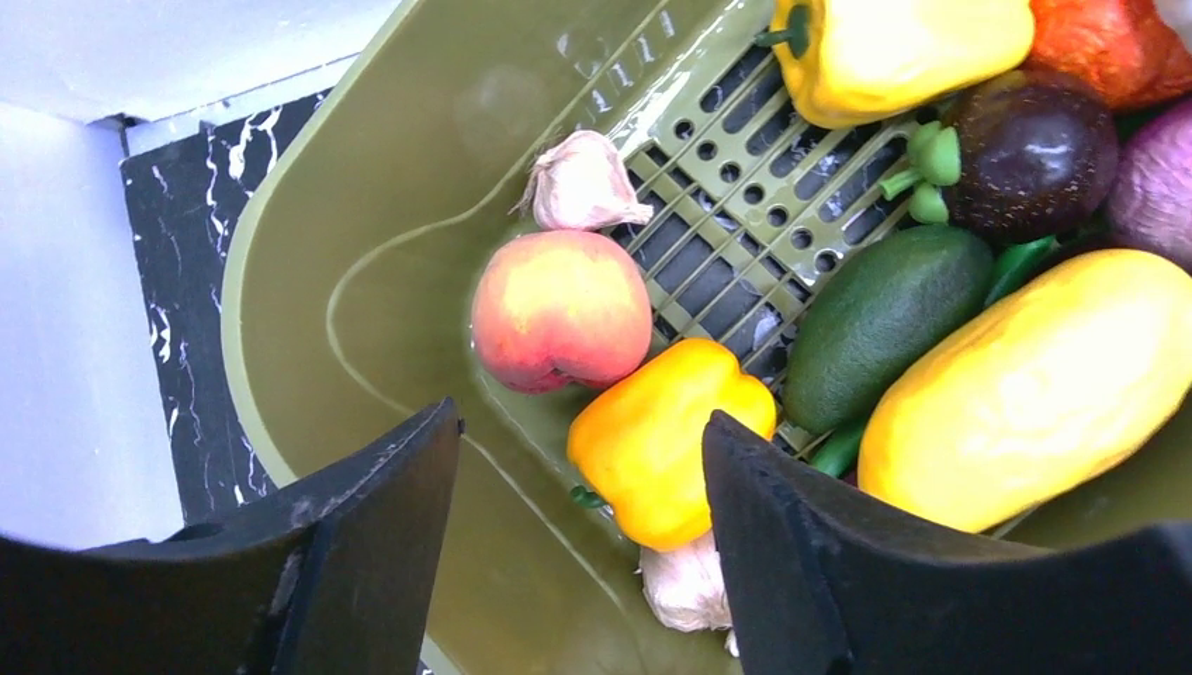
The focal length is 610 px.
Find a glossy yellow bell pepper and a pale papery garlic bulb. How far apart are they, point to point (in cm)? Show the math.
Glossy yellow bell pepper: pixel (634, 436), depth ≈ 23.9 cm
Pale papery garlic bulb: pixel (581, 197), depth ≈ 26.7 cm
Gap across the image ≈ 10.3 cm
Depth gap = 26.7 - 23.9 = 2.8 cm
Distance = √(gap across the image² + depth gap²) = √(10.3² + 2.8²) = 10.7 cm
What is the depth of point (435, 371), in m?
0.278
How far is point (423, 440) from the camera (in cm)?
12.1
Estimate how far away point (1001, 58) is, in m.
0.226
